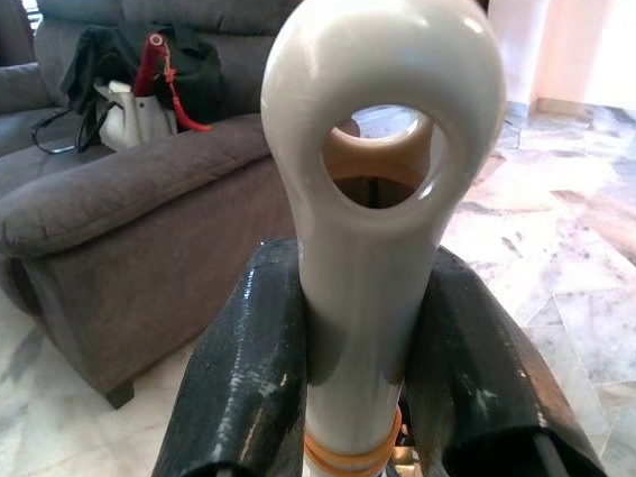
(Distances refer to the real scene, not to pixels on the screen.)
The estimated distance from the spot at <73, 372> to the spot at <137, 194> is 59 cm.
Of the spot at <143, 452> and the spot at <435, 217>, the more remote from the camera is the spot at <143, 452>.
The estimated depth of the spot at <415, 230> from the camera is 6 cm.
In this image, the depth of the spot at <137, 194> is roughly 85 cm.
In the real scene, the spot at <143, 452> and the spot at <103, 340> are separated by 26 cm, point to point.
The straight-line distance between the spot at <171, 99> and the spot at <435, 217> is 106 cm.
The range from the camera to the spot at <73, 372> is 115 cm.
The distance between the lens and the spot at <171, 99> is 102 cm.
